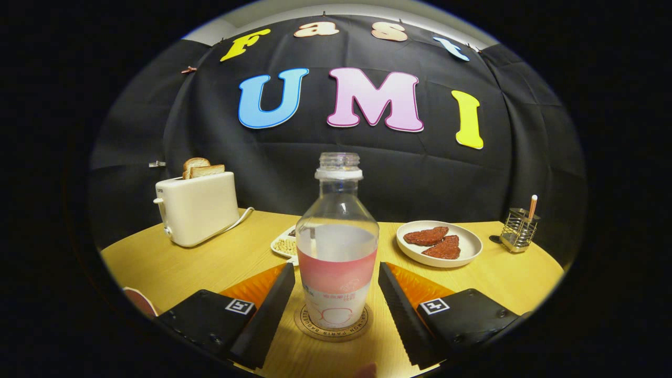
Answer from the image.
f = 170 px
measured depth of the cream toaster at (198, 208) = 28 cm
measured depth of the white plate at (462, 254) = 26 cm
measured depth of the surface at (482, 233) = 34 cm
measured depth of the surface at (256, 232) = 35 cm
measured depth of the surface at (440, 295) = 8 cm
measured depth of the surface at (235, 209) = 42 cm
